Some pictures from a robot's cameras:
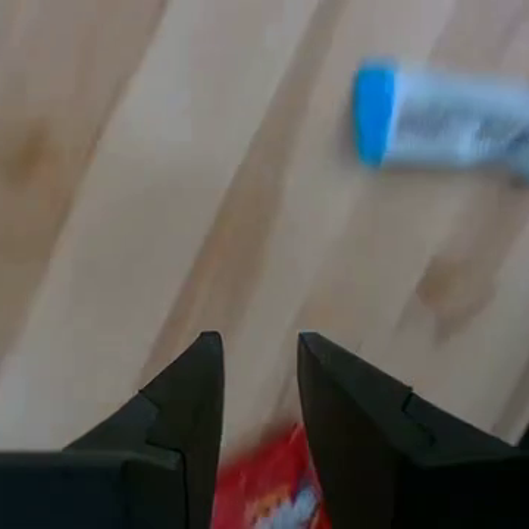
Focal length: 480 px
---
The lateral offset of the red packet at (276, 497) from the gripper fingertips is 1.4 cm right.
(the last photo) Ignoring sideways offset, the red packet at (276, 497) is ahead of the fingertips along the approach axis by 5.5 cm.
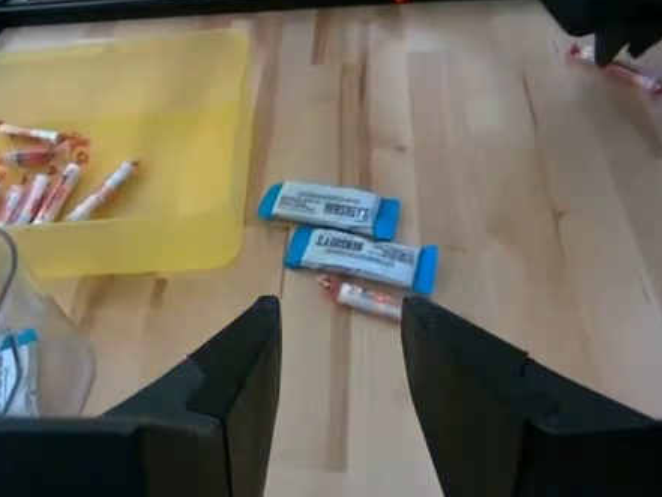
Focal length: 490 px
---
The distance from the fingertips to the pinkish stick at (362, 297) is 18.2 cm.
